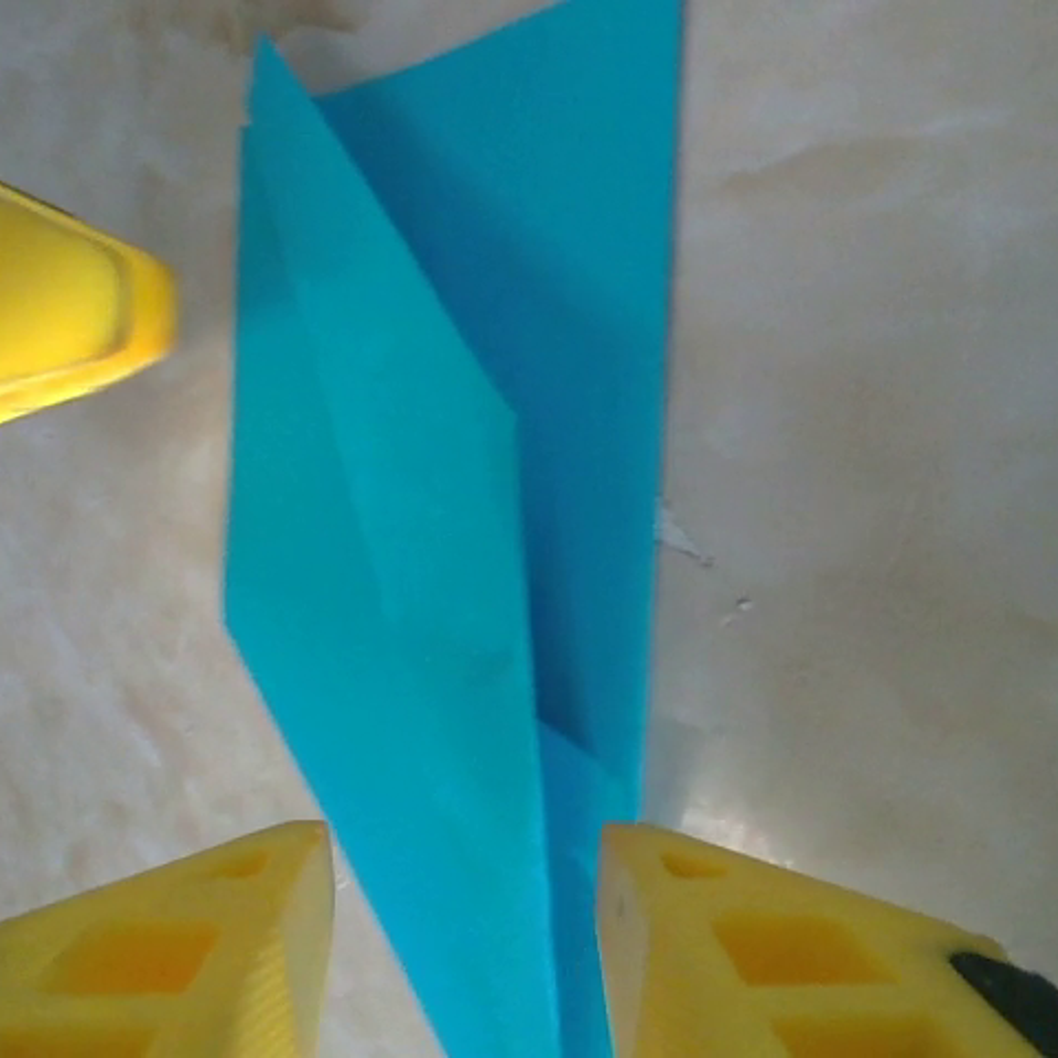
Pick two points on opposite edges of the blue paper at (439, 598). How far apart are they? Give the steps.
Physical size ≈ 15.5 cm
Endpoints: (421, 1000), (464, 48)
Apparent size = √((464 − 421)² + (1000 − 48)²) = 953 px
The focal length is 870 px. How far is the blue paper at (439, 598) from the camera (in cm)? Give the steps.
Depth = focal length × physical size ÷ apparent size = 870 × 15.5 ÷ 953 = 14.2 cm
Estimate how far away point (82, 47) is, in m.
0.213
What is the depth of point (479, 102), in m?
0.133
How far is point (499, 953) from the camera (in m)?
0.130
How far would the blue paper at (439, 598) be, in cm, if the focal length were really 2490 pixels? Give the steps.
Depth = focal length × physical size ÷ apparent size = 2490 × 15.5 ÷ 953 = 40.5 cm
